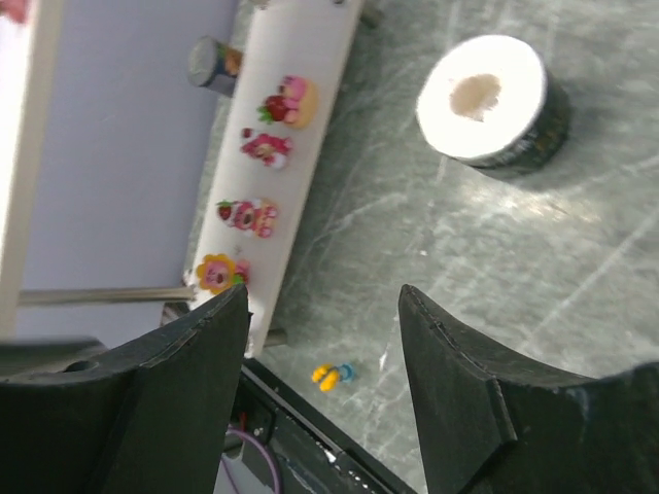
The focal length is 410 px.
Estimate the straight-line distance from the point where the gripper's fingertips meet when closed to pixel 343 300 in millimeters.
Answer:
390

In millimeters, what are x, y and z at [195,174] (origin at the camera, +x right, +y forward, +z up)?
(-284, 808, 141)

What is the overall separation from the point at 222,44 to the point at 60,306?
0.43 meters

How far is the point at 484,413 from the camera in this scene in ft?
0.20

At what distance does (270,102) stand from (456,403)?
0.45m

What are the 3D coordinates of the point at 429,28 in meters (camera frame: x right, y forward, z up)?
(0.109, 0.470, 0.253)

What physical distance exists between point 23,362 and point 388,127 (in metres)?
0.42

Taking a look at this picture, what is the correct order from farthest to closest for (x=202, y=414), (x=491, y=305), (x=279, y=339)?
(x=279, y=339) → (x=491, y=305) → (x=202, y=414)

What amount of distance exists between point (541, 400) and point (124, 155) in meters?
0.80

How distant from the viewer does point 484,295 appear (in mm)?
410

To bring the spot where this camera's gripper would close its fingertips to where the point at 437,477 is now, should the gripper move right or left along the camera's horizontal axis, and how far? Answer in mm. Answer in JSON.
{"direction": "right", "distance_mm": 29}

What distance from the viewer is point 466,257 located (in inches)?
16.74

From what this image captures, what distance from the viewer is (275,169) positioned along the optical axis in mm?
541

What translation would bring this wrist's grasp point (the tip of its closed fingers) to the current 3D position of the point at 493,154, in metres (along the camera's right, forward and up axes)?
(0.127, 0.165, 0.088)

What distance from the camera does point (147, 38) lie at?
0.68m

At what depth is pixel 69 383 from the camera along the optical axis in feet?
0.18

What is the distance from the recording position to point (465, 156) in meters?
0.32

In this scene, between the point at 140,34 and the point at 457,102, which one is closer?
the point at 457,102

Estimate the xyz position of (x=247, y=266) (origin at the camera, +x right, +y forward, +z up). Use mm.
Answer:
(-125, 569, -30)

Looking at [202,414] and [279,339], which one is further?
[279,339]

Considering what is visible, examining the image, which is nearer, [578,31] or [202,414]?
[202,414]

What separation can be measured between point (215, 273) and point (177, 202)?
327 millimetres

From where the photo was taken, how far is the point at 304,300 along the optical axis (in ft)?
1.92

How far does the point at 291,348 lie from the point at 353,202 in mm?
235

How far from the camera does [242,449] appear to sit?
65.6cm

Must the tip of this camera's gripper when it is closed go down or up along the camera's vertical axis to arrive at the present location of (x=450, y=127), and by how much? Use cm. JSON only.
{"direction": "up", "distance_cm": 11.5}

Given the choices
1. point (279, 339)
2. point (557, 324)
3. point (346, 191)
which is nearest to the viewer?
point (557, 324)
